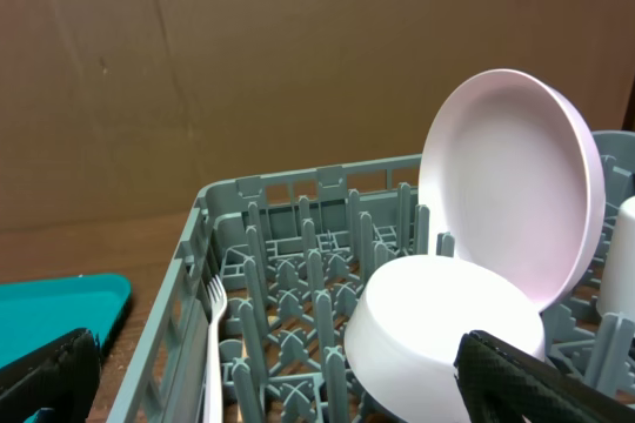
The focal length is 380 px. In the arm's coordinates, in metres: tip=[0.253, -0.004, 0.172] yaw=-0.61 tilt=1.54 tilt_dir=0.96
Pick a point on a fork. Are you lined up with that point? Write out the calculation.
Fork: at (216, 293)
Going straight down, the gripper lands: below the picture
Offset right in the picture ≈ -0.079 m
Offset up in the picture ≈ 0.222 m
Picture right, in the arm's axes = (cos(yaw), sin(yaw)) = (cos(-0.61), sin(-0.61)) = (0.820, -0.573)
Picture up, in the arm's axes = (-sin(yaw), cos(yaw)) = (0.573, 0.820)
Move = offset right × picture right + offset up × picture up = -0.079 × (0.820, -0.573) + 0.222 × (0.573, 0.820) = (0.062, 0.227) m
New position = tip + move = (0.253, -0.004) + (0.062, 0.227) = (0.315, 0.223) m
Length of the move = √(0.062² + 0.227²) = 0.235 m
Lined up (within 0.02 m)? 0.235 ≥ 0.02, so no
